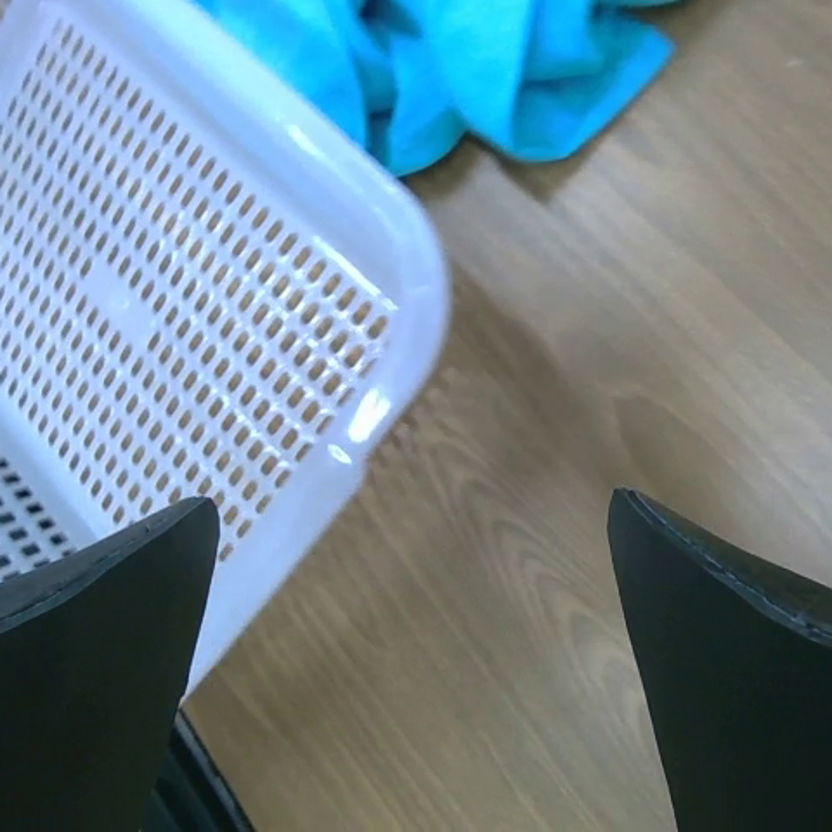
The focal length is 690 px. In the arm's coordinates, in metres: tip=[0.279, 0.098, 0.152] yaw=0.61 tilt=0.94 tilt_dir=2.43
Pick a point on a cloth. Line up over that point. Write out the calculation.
Cloth: pixel (409, 73)
Spot straight below the gripper: (529, 475)
Error right in the picture ≈ -0.031 m
Error up in the picture ≈ 0.145 m
Picture right, in the arm's axes = (cos(yaw), sin(yaw)) = (cos(0.61), sin(0.61)) = (0.820, 0.573)
Picture up, in the arm's axes = (-sin(yaw), cos(yaw)) = (-0.573, 0.820)
Move = error right · picture right + error up · picture up = -0.031 · (0.820, 0.573) + 0.145 · (-0.573, 0.820) = (-0.109, 0.101) m
Target = tip + move = (0.279, 0.098) + (-0.109, 0.101) = (0.170, 0.199) m
Length of the move = √((-0.109)² + 0.101²) = 0.149 m
Lined up already (within 0.02 m)? 0.149 ≥ 0.02, so no
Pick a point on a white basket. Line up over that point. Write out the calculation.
White basket: pixel (160, 293)
Spot straight below the gripper: (529, 475)
Error right in the picture ≈ -0.177 m
Error up in the picture ≈ 0.086 m
Picture right, in the arm's axes = (cos(yaw), sin(yaw)) = (cos(0.61), sin(0.61)) = (0.820, 0.573)
Picture up, in the arm's axes = (-sin(yaw), cos(yaw)) = (-0.573, 0.820)
Move = error right · picture right + error up · picture up = -0.177 · (0.820, 0.573) + 0.086 · (-0.573, 0.820) = (-0.194, -0.031) m
Target = tip + move = (0.279, 0.098) + (-0.194, -0.031) = (0.085, 0.067) m
Length of the move = √((-0.194)² + (-0.031)²) = 0.196 m
Lined up already (within 0.02 m)? 0.196 ≥ 0.02, so no
